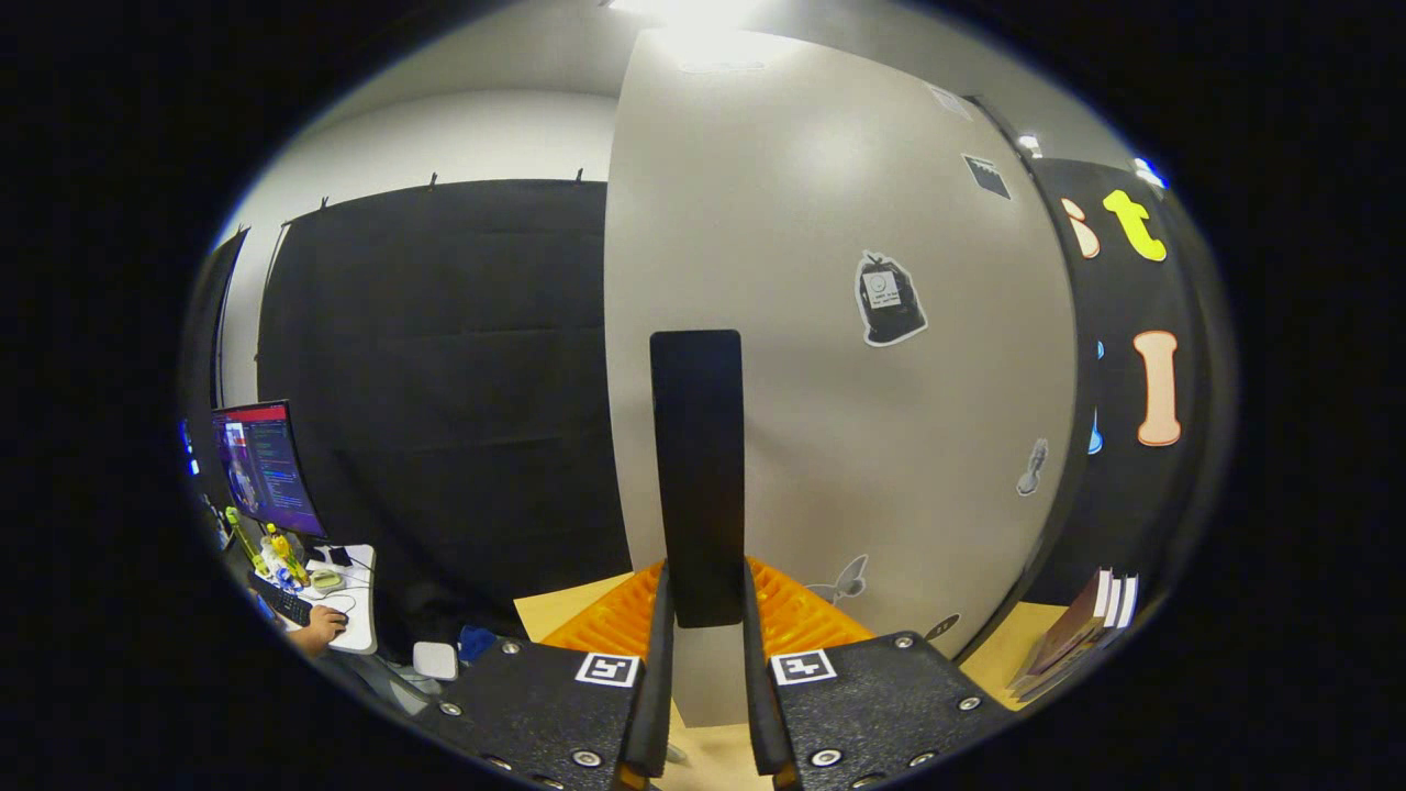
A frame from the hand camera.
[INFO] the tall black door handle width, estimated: 2.9 cm
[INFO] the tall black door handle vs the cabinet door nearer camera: the tall black door handle
